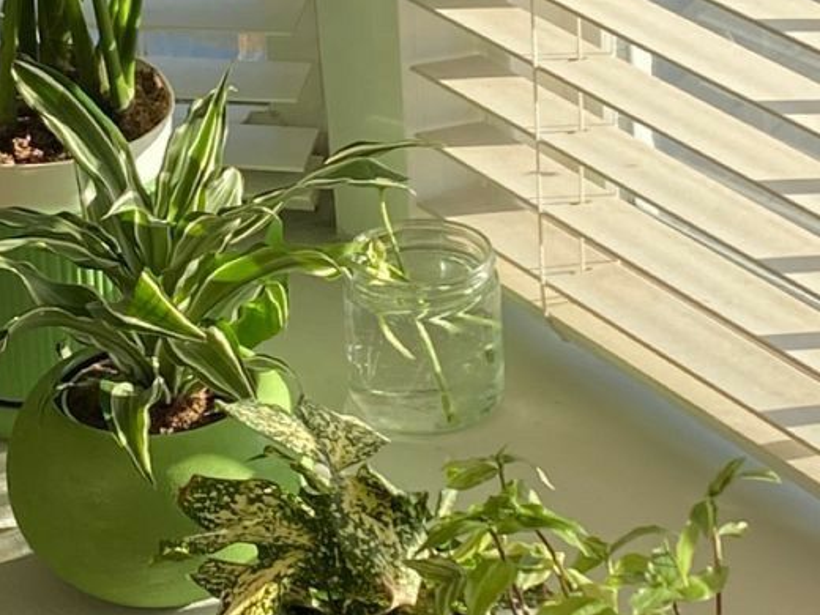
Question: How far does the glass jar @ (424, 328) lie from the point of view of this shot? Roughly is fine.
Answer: 6 feet

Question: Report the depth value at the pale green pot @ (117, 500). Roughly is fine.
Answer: 6 feet

